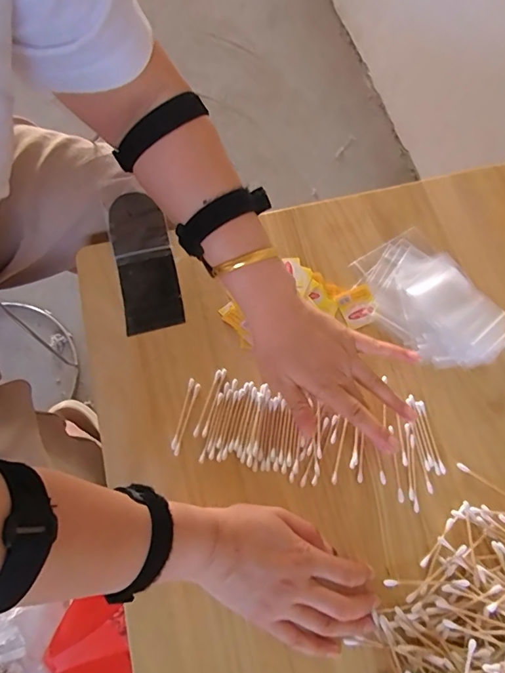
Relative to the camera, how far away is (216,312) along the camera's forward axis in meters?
0.494

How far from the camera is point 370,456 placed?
1.446ft

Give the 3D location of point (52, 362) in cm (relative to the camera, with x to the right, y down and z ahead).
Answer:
(-43.2, 5.6, 97.3)

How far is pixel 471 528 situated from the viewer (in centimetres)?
41.9

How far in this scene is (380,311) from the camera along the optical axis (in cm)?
49.4

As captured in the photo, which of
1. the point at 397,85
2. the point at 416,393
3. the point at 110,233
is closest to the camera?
the point at 416,393

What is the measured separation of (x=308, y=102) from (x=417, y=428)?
3.626ft

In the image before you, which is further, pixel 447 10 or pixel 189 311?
pixel 447 10

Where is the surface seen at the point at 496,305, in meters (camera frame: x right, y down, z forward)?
(0.271, -0.035, 0.500)

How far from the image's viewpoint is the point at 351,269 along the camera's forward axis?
517mm

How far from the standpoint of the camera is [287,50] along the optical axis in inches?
52.15

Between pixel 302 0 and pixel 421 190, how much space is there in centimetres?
120.4

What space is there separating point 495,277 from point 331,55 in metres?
1.124

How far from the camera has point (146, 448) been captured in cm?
43.9

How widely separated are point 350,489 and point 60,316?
0.800 meters

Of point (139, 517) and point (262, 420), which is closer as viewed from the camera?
point (139, 517)

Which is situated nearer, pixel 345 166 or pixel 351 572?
pixel 351 572

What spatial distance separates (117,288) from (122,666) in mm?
432

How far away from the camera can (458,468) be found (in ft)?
1.441

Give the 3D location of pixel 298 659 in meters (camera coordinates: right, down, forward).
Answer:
(0.039, 0.273, 0.381)

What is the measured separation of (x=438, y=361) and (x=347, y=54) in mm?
1218

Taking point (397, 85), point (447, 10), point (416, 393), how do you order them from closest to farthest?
point (416, 393) < point (447, 10) < point (397, 85)

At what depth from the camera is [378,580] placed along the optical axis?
1.315ft
